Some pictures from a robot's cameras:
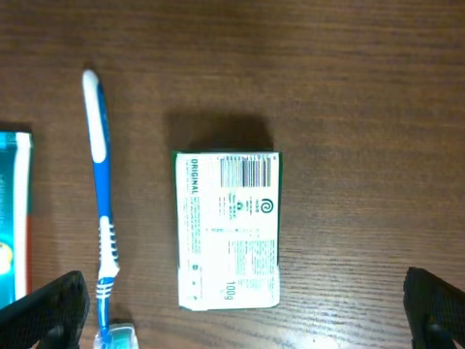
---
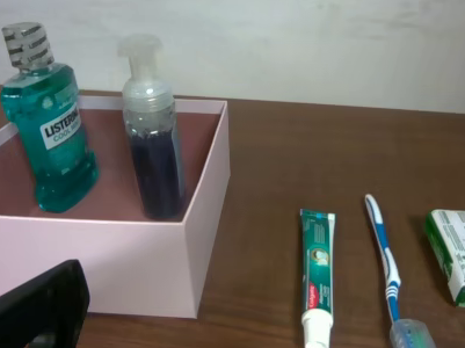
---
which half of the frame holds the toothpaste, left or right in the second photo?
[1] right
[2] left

1

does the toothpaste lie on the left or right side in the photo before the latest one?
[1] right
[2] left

2

